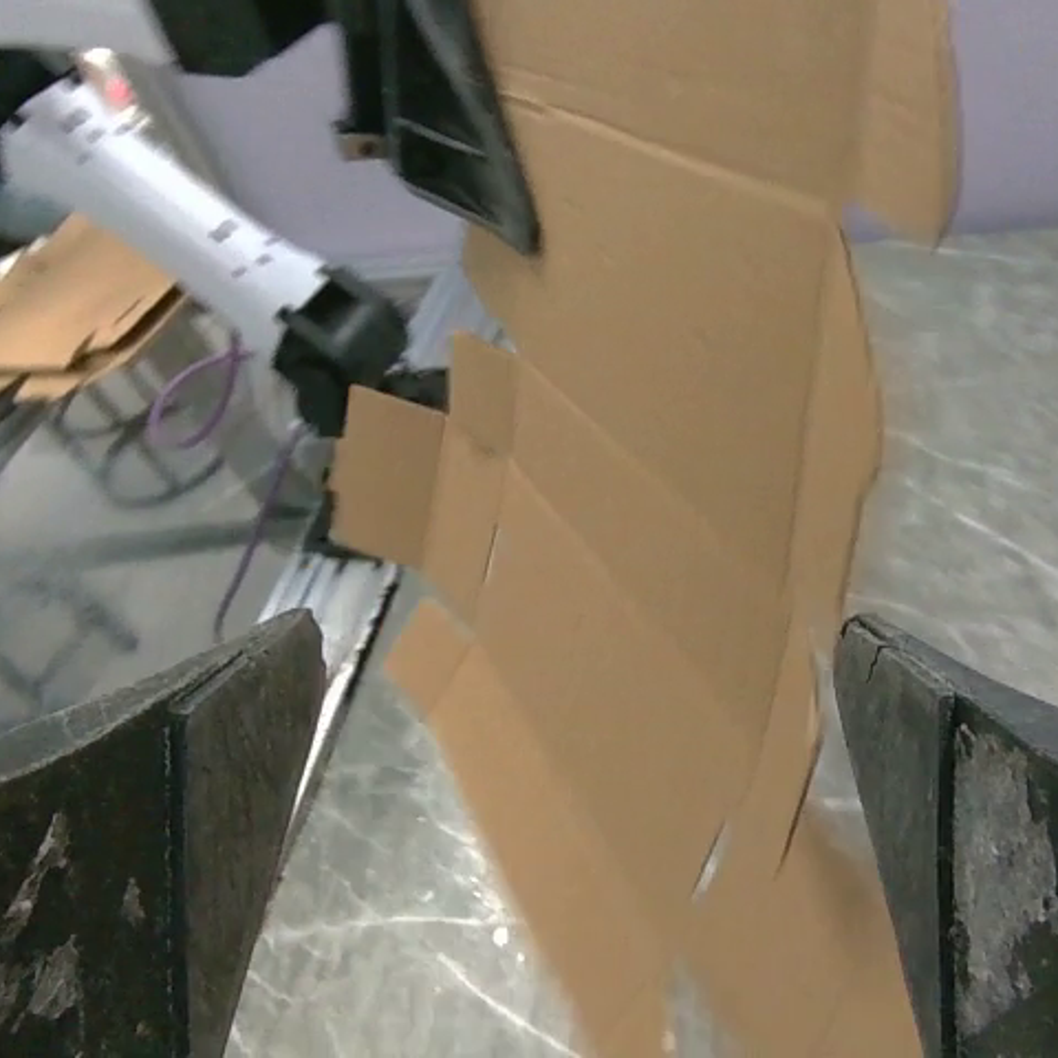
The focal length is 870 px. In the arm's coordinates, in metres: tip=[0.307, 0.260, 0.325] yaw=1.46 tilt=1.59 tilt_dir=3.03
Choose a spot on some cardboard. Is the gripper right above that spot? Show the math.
Cardboard: at (627, 508)
Where the gripper would land: (743, 1016)
Gap right in the picture ≈ -0.010 m
Gap up in the picture ≈ 0.104 m
Picture right, in the arm's axes = (cos(yaw), sin(yaw)) = (cos(1.46), sin(1.46)) = (0.111, 0.994)
Picture up, in the arm's axes = (-sin(yaw), cos(yaw)) = (-0.994, 0.111)
Move = gap right × picture right + gap up × picture up = -0.010 × (0.111, 0.994) + 0.104 × (-0.994, 0.111) = (-0.104, 0.002) m
Target = tip + move = (0.307, 0.260) + (-0.104, 0.002) = (0.203, 0.262) m
Distance to move = √((-0.104)² + 0.002²) = 0.104 m
Lined up (within 0.02 m)? 0.104 ≥ 0.02, so no
